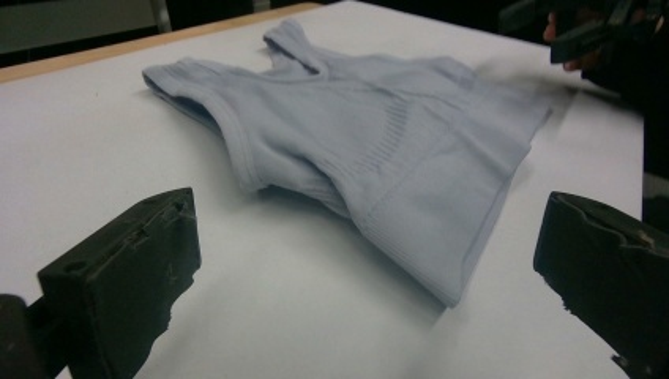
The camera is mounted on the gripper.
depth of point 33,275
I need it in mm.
The camera is 170 millimetres from point 33,275.
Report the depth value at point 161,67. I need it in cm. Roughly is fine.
It's 31 centimetres away.
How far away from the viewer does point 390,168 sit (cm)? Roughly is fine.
Around 21 centimetres.
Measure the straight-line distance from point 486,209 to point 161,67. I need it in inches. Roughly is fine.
12 inches or so.
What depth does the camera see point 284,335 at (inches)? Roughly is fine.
I'd say 6 inches.
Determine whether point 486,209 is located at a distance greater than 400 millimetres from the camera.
no
